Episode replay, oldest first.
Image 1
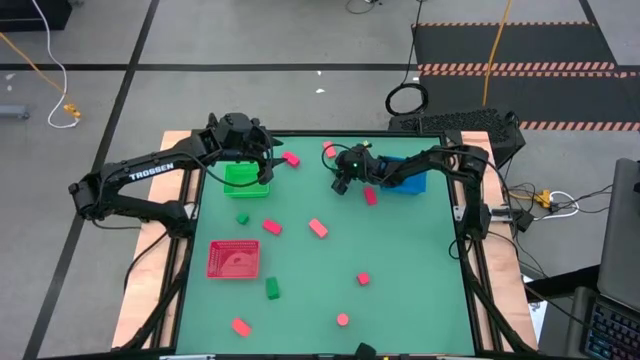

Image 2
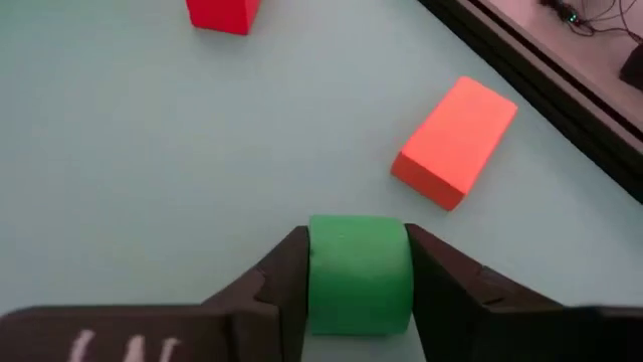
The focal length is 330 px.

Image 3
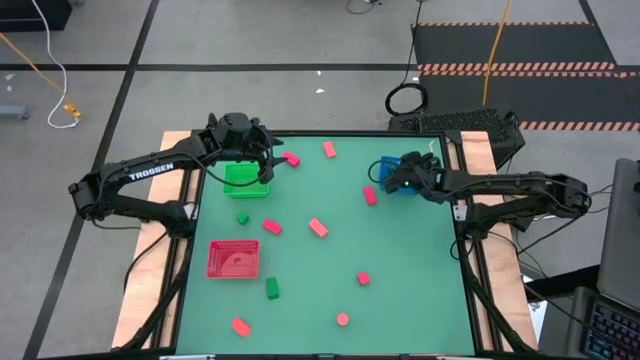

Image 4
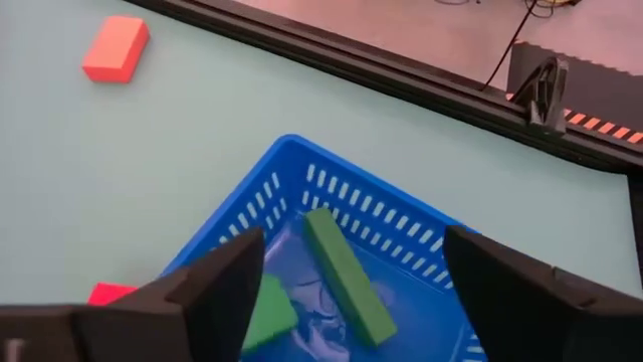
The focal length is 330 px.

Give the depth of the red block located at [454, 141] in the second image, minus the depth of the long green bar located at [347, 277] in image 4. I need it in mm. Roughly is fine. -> -35 millimetres.
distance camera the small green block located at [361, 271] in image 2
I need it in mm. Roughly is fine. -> 93 millimetres.
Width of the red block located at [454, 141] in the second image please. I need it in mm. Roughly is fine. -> 28 millimetres.
